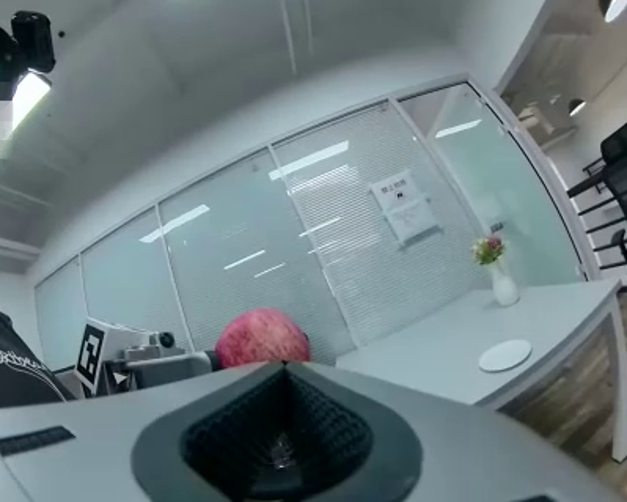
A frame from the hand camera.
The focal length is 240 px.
### By what amount is the point at (390, 287) deeper than the point at (503, 353)? [centimetres]
96 centimeters behind.

### Find the distance between the point at (267, 92) and the camera. [centimetres]
That's 192 centimeters.

### How far does the camera sit from the point at (227, 199)? [centimetres]
Around 172 centimeters.

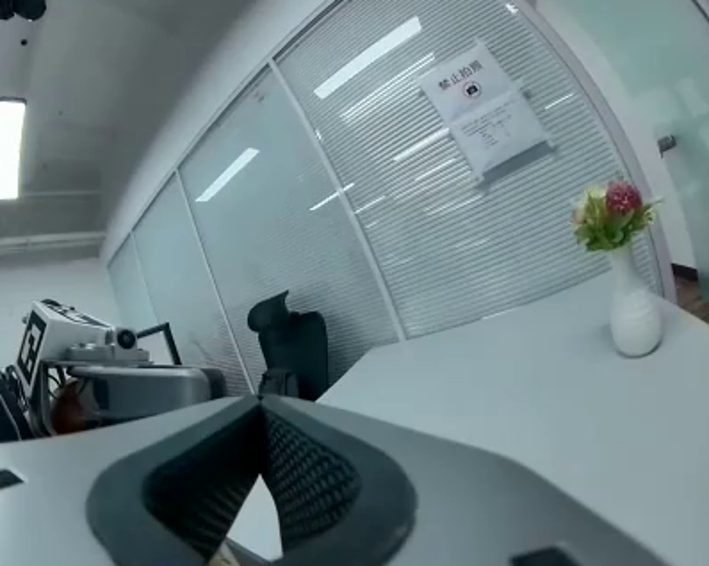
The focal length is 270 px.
### Find the distance between the point at (350, 342) and the camera. [centimetres]
That's 136 centimeters.

### How far does the camera sit from the point at (424, 267)? [centimetres]
Around 116 centimeters.

